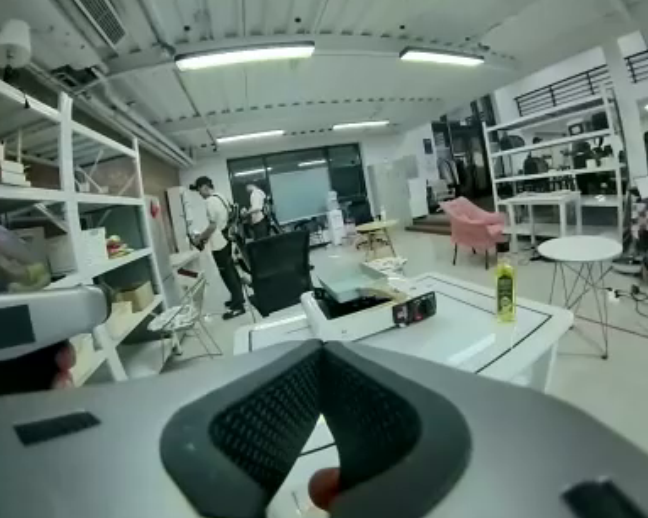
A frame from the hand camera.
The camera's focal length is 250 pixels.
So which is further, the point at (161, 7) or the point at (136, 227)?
The point at (136, 227) is farther.

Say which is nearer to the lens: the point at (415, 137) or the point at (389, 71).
Pretty sure it's the point at (389, 71).

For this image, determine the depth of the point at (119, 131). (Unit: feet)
About 8.6 feet from the camera.

